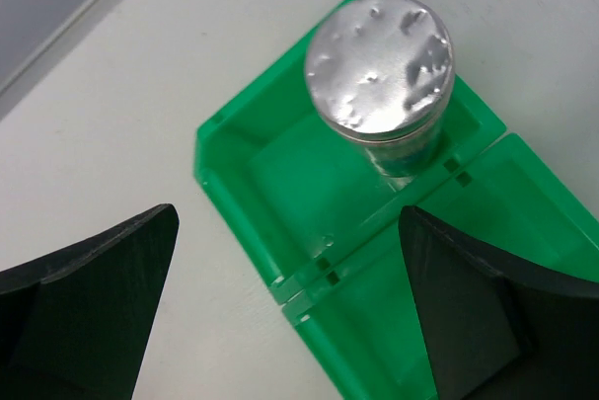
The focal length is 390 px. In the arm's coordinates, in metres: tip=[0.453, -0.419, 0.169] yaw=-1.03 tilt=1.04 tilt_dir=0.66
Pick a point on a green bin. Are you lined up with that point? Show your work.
Green bin: pixel (242, 153)
Spot straight below the gripper: (336, 220)
Gap right in the picture ~ -0.069 m
Gap up in the picture ~ 0.050 m
Picture right, in the arm's axes = (cos(yaw), sin(yaw)) = (cos(-1.03), sin(-1.03)) = (0.515, -0.857)
Picture up, in the arm's axes = (-sin(yaw), cos(yaw)) = (0.857, 0.515)
Move = gap right * picture right + gap up * picture up = -0.069 * (0.515, -0.857) + 0.050 * (0.857, 0.515) = (0.007, 0.085) m
Target = tip + move = (0.453, -0.419) + (0.007, 0.085) = (0.460, -0.334) m
Length of the move = sqrt(0.007**2 + 0.085**2) = 0.085 m
Lined up (within 0.02 m)? 0.085 >= 0.02, so no
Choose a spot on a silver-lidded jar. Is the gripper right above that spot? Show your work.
Silver-lidded jar: pixel (380, 64)
Spot straight below the gripper: (336, 220)
Gap right in the picture ~ 0.037 m
Gap up in the picture ~ 0.055 m
Picture right, in the arm's axes = (cos(yaw), sin(yaw)) = (cos(-1.03), sin(-1.03)) = (0.515, -0.857)
Picture up, in the arm's axes = (-sin(yaw), cos(yaw)) = (0.857, 0.515)
Move = gap right * picture right + gap up * picture up = 0.037 * (0.515, -0.857) + 0.055 * (0.857, 0.515) = (0.066, -0.003) m
Target = tip + move = (0.453, -0.419) + (0.066, -0.003) = (0.519, -0.422) m
Length of the move = sqrt(0.066**2 + (-0.003)**2) = 0.066 m
Lined up (within 0.02 m)? 0.066 >= 0.02, so no
